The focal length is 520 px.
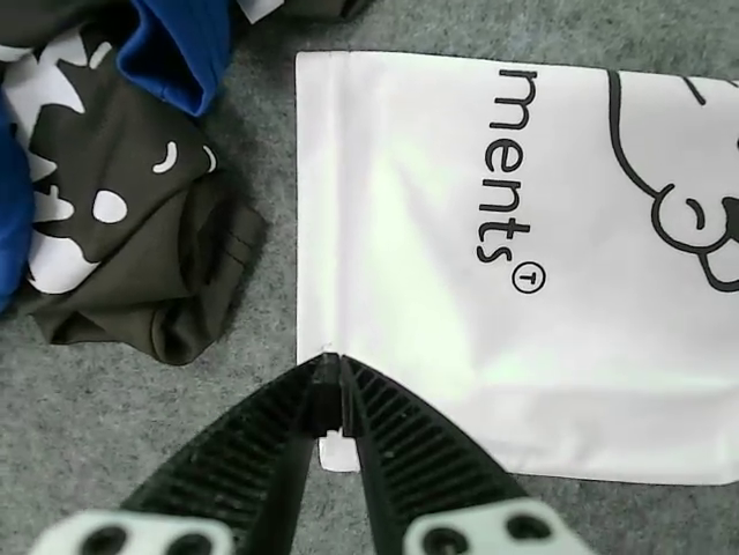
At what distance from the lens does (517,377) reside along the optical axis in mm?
186

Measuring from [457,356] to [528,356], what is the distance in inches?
0.97

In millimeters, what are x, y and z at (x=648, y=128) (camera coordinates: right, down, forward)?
(99, -49, 180)

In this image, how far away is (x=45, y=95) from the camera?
15.7 centimetres

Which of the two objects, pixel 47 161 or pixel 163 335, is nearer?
pixel 47 161

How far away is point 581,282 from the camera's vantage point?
0.603ft

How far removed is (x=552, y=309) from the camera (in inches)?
7.29

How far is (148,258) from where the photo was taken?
16.8cm

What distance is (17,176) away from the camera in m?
0.15

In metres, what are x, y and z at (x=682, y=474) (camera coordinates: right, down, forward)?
(0.119, 0.074, 0.193)

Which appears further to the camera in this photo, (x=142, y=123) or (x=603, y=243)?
(x=603, y=243)

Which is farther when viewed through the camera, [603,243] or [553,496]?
[553,496]

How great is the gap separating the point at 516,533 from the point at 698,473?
0.16 meters

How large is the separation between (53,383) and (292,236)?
11.4 cm

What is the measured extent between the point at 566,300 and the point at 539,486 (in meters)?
0.07

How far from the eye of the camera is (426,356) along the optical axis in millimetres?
188

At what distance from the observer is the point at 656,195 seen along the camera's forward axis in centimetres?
18.3
